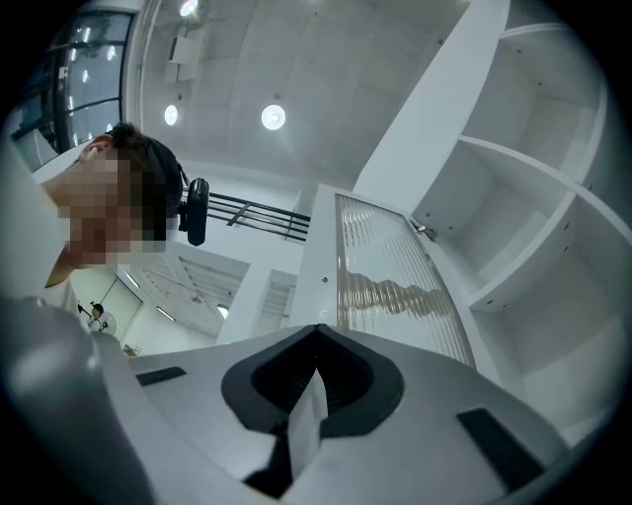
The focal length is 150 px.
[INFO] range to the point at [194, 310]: 332cm.
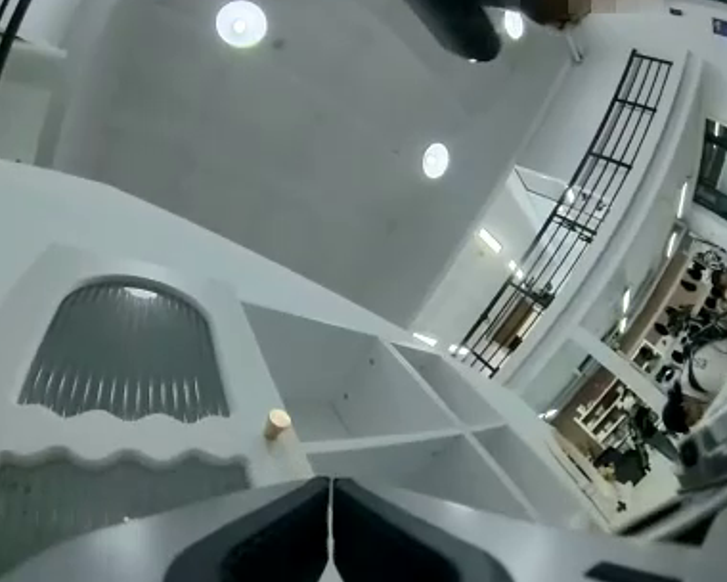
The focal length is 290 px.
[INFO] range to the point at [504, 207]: 636cm.
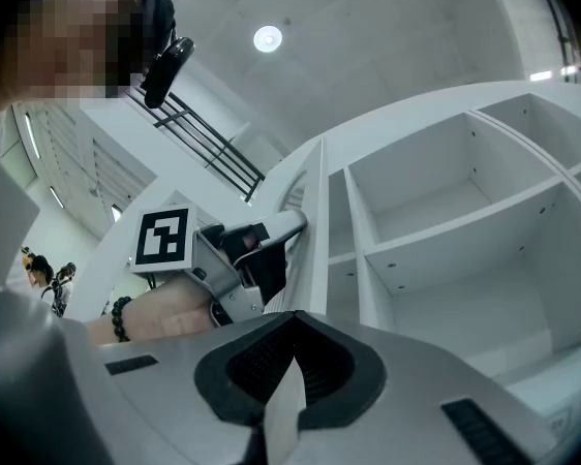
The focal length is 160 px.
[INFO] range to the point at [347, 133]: 125cm.
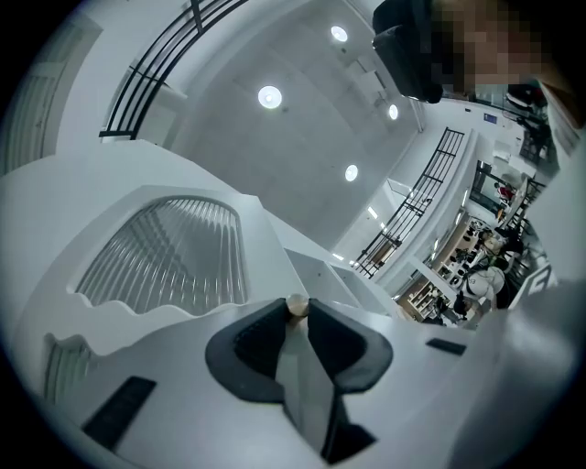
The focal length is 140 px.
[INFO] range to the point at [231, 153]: 356cm.
